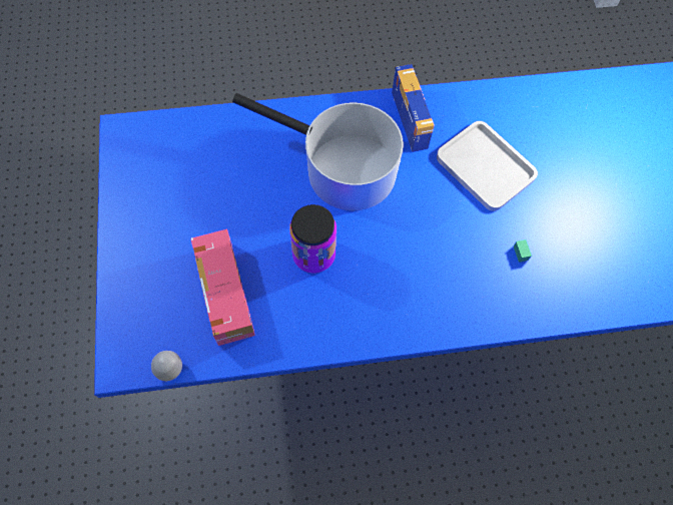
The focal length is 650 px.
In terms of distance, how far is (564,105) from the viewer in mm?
1516

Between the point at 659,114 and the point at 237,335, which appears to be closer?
the point at 237,335

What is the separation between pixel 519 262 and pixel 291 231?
48.5 centimetres

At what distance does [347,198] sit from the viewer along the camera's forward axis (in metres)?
1.34

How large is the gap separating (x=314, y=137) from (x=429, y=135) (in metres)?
0.25

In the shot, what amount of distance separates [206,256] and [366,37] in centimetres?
170.0

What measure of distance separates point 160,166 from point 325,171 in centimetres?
36.3

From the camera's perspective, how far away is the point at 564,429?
79.95 inches

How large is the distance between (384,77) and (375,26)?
0.873 feet

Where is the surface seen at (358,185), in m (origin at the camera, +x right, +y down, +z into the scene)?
(0.043, -0.133, 1.291)

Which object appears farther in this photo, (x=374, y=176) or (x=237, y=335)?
(x=374, y=176)

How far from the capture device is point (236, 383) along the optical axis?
2074 mm

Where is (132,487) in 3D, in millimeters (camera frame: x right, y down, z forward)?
(-608, 701, 1942)

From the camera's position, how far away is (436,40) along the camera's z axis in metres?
2.67

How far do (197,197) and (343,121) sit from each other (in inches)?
14.01

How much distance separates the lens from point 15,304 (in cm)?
217.1

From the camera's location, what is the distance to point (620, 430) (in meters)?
2.03

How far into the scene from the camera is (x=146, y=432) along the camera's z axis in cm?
200.8

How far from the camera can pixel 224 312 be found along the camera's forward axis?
4.012 feet

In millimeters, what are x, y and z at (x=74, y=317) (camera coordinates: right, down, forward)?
(-867, 214, 2156)
